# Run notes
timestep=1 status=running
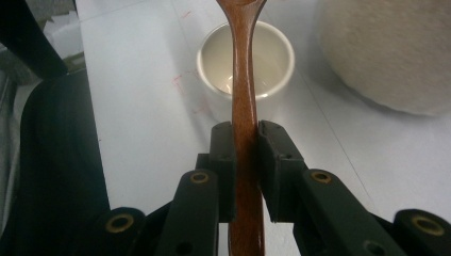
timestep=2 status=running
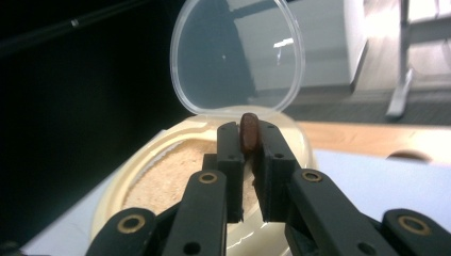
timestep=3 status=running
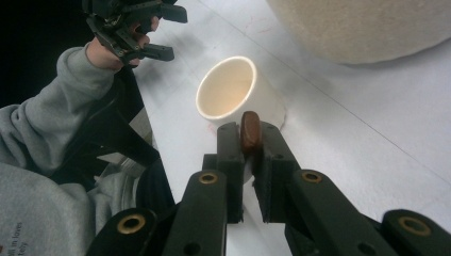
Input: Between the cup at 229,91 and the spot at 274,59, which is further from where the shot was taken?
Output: Of the spot at 274,59 and the cup at 229,91, the one sitting further away is the spot at 274,59.
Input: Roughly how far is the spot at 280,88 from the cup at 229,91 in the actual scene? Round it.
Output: The distance separating the spot at 280,88 and the cup at 229,91 is roughly 0.06 meters.
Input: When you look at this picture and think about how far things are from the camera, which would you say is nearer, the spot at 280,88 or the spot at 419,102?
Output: In this photo, of the spot at 280,88 and the spot at 419,102, the one closer to the camera is the spot at 419,102.
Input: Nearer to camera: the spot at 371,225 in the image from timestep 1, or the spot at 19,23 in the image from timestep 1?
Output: Weighing the spot at 371,225 in the image from timestep 1 against the spot at 19,23 in the image from timestep 1 for camera distance, the nearer is the spot at 371,225 in the image from timestep 1.
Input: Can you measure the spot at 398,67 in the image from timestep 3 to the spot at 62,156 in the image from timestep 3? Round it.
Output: distance from the spot at 398,67 in the image from timestep 3 to the spot at 62,156 in the image from timestep 3 is roughly 0.55 meters
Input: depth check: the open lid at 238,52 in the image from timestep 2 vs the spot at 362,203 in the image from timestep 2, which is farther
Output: Ranking the open lid at 238,52 in the image from timestep 2 and the spot at 362,203 in the image from timestep 2 by depth, the farther comes out as the spot at 362,203 in the image from timestep 2.
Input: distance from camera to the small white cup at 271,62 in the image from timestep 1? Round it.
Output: The depth at the small white cup at 271,62 in the image from timestep 1 is 0.18 meters.
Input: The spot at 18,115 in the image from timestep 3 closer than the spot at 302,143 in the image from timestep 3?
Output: No
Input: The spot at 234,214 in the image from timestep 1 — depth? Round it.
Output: Along the camera's viewing axis, the spot at 234,214 in the image from timestep 1 is 0.08 meters out.
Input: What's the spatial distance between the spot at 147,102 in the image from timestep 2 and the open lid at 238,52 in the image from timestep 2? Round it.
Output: The Euclidean distance from the spot at 147,102 in the image from timestep 2 to the open lid at 238,52 in the image from timestep 2 measures 1.18 meters.
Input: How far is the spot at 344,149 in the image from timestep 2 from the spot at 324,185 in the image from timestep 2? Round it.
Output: The spot at 324,185 in the image from timestep 2 lies at a distance from the spot at 344,149 in the image from timestep 2 of about 0.37 meters.
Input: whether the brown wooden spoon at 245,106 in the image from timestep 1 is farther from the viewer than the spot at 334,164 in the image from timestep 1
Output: No
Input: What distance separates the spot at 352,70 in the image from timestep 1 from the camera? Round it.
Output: The depth at the spot at 352,70 in the image from timestep 1 is 0.18 meters.
